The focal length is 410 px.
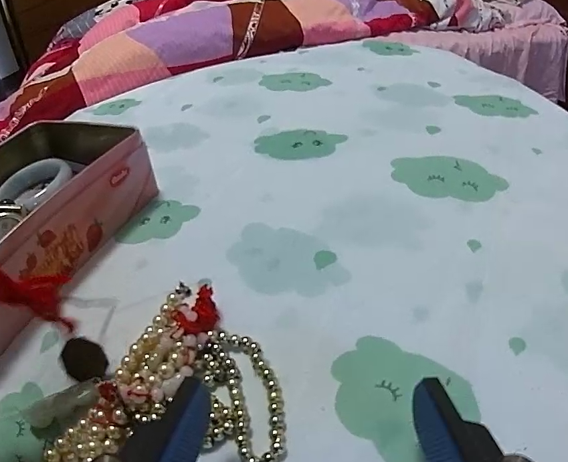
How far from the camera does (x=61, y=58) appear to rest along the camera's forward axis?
1103mm

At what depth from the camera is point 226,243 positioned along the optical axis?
0.216m

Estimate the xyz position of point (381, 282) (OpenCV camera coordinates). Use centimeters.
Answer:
(4.3, 2.3, 17.9)

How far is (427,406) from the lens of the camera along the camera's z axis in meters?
0.097

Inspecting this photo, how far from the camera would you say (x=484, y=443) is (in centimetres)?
7.5

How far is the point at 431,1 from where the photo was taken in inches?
42.82

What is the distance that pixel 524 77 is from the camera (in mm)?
1141

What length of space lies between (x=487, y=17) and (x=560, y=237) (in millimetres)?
1255

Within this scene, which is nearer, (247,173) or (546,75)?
(247,173)

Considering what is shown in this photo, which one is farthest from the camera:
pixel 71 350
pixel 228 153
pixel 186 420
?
pixel 228 153

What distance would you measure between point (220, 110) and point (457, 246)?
0.799 ft

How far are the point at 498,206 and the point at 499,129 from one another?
9.6 centimetres

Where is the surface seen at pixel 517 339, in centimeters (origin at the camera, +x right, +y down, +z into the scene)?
(9.5, 4.2, 14.3)

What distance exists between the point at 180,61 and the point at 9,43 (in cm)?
435.4

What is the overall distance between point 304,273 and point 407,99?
204mm

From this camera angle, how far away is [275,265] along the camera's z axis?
198 millimetres

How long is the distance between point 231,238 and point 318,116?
0.145 m

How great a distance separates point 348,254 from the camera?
197 millimetres

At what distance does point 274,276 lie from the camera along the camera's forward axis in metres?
0.192

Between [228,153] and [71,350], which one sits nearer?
[71,350]

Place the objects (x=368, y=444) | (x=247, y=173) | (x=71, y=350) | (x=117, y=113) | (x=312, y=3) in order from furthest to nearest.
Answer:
(x=312, y=3), (x=117, y=113), (x=247, y=173), (x=71, y=350), (x=368, y=444)

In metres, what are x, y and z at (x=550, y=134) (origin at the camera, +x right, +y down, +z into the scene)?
(0.197, -0.079, 0.256)

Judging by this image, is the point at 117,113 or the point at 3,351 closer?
the point at 3,351
